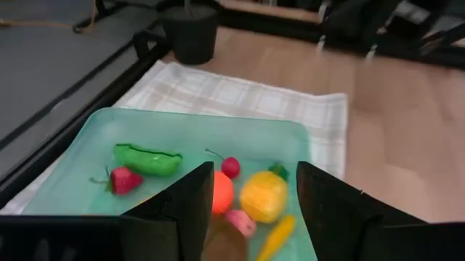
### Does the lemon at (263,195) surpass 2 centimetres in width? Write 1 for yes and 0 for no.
1

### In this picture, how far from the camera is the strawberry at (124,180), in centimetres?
From where the picture was taken, the strawberry at (124,180) is about 27 centimetres away.

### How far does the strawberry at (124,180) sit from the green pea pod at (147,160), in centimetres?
The actual distance between the green pea pod at (147,160) and the strawberry at (124,180) is close to 3 centimetres.

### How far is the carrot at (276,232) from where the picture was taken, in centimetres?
From the lens, the carrot at (276,232) is about 24 centimetres away.

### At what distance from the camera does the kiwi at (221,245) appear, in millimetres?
The kiwi at (221,245) has a depth from the camera of 204 millimetres.

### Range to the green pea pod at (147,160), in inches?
The green pea pod at (147,160) is at a depth of 11 inches.

